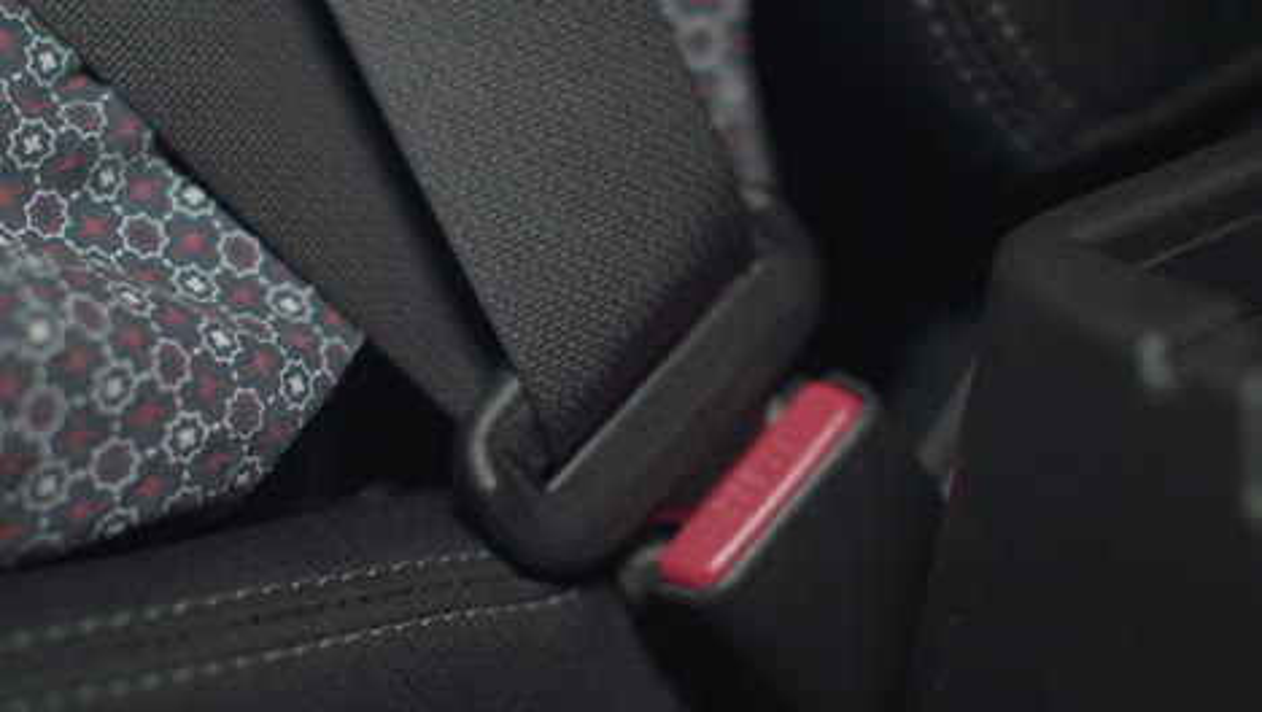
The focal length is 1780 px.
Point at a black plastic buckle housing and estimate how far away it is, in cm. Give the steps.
Location: (645, 422)
Edges: (497, 546), (818, 279)
Apparent size = √((818 − 497)² + (546 − 279)²) = 418 px
Actual size ≈ 5.8 cm
Distance = focal length × actual size / apparent size = 1780 × 5.8 / 418 = 24.7 cm
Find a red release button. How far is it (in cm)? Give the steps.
Location: (759, 484)
Edges: (672, 581), (842, 389)
Apparent size = √((842 − 672)² + (581 − 389)²) = 256 px
Actual size ≈ 3.6 cm
Distance = focal length × actual size / apparent size = 1780 × 3.6 / 256 = 25.0 cm
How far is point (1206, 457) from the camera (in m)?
0.185
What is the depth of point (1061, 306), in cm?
19.5
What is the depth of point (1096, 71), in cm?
24.0
